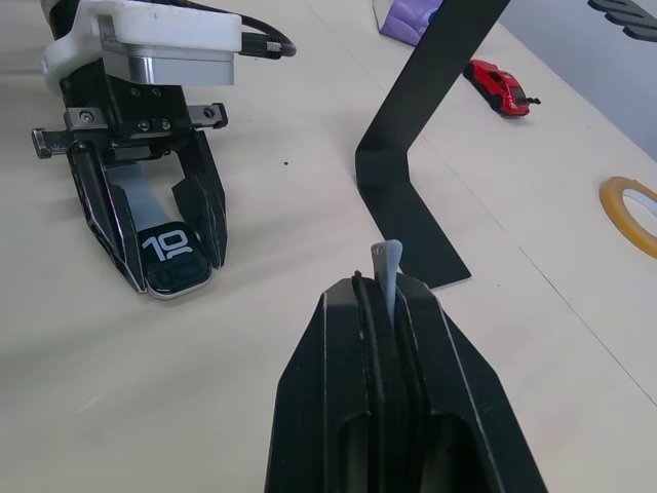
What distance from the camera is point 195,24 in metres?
0.139

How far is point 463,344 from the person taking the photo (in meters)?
0.068

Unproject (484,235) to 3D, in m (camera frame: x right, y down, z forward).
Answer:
(0.124, -0.005, 0.321)

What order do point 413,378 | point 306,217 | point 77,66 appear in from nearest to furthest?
point 413,378, point 77,66, point 306,217

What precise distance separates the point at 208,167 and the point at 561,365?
0.256 metres

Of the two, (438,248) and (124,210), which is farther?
(438,248)

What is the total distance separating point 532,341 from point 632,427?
0.080 m

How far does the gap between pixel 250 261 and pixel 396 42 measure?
37.5 centimetres

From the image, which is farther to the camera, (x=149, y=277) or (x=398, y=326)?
(x=149, y=277)

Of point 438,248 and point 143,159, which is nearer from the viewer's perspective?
point 143,159

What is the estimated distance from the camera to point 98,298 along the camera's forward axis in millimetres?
185

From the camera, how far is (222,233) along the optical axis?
0.216m

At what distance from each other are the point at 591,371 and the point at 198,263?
267 mm

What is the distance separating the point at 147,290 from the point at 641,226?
18.18 inches

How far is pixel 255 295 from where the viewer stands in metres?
0.216

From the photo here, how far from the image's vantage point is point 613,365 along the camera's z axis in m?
0.286

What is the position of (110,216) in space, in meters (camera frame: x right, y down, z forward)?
(-0.100, -0.012, 0.187)

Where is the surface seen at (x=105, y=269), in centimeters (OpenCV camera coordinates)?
(-10.6, 1.3, 19.4)

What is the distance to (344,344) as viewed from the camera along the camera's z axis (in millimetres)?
67

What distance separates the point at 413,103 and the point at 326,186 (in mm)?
80

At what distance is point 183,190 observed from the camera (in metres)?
0.225

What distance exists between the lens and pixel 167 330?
0.617 ft

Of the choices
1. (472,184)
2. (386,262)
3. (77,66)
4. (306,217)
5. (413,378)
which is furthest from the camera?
(472,184)
